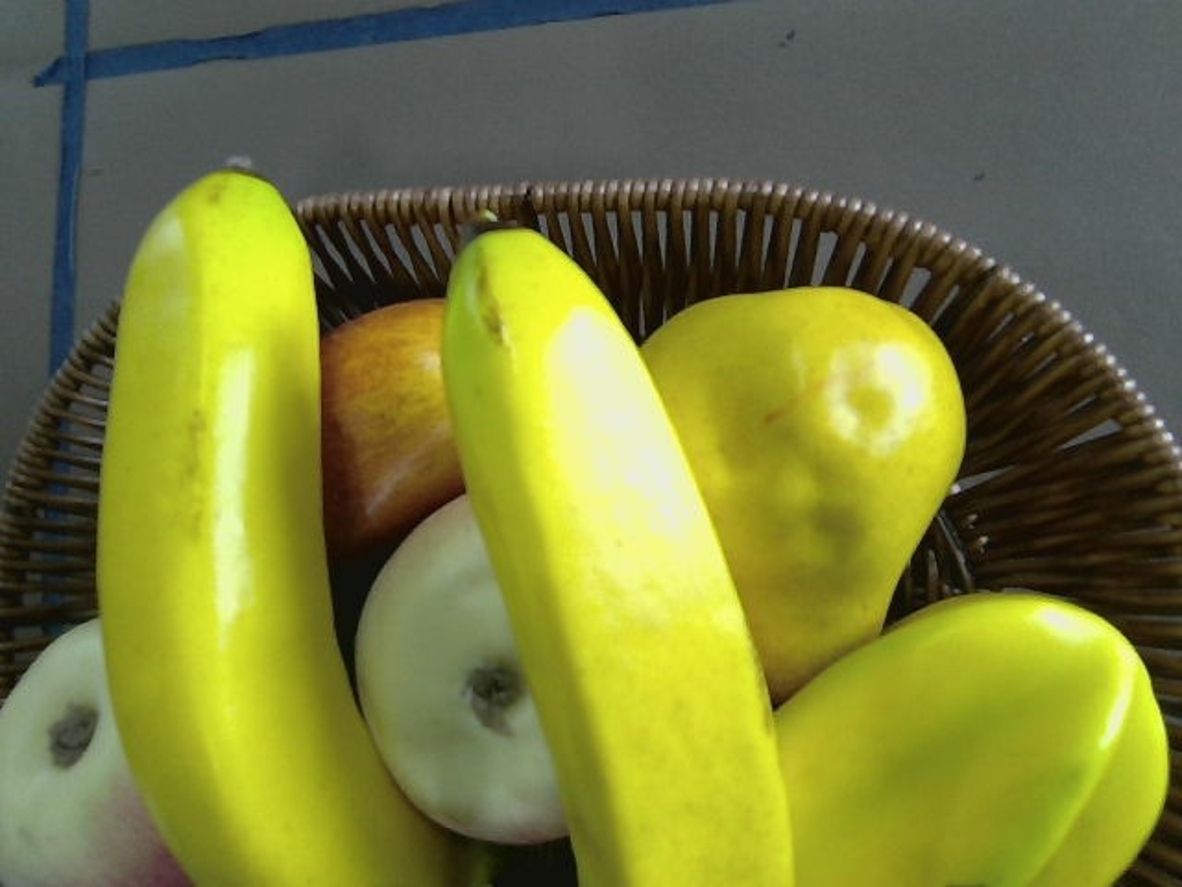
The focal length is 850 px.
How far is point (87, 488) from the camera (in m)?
0.252
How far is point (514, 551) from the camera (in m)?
0.136
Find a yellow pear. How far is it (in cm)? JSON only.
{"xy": [813, 444], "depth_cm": 15.1}
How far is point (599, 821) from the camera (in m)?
0.137
